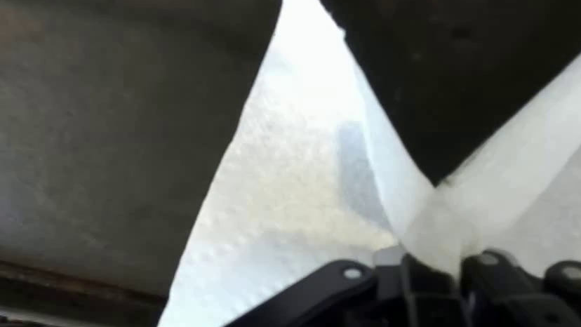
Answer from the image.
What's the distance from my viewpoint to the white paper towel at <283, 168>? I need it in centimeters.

15.6 cm.

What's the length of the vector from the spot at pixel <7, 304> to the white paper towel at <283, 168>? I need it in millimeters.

108 mm.

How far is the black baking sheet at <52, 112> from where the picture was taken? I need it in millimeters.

161 mm.

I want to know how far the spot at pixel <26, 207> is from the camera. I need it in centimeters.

17.5 cm.

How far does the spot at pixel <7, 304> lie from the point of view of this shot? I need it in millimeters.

182 mm.

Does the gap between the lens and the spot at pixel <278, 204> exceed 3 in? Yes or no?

Yes.

